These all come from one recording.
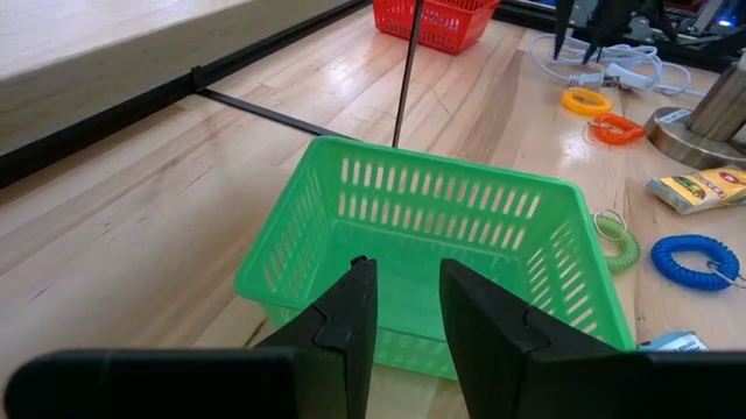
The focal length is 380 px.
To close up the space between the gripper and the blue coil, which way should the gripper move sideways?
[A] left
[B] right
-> [B] right
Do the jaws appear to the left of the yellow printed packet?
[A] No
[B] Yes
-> [B] Yes
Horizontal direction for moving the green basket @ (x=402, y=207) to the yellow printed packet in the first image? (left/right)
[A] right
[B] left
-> [A] right
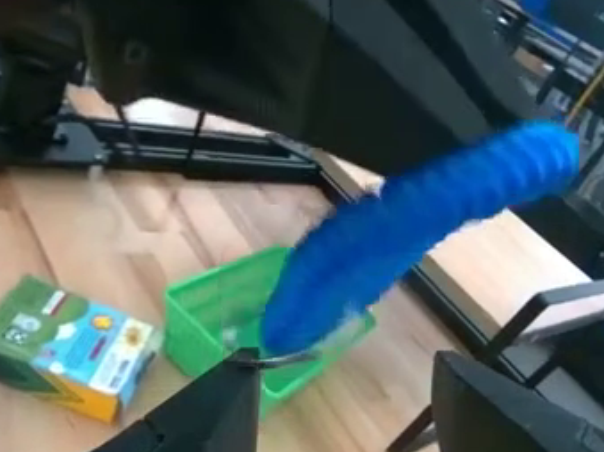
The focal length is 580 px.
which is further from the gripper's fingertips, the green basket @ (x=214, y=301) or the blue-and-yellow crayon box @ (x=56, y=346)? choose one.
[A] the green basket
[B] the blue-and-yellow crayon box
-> [A] the green basket
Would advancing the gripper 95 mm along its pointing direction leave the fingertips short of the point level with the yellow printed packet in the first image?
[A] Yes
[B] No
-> [A] Yes
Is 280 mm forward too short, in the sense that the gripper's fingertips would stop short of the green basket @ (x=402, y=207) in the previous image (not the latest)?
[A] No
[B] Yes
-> [A] No
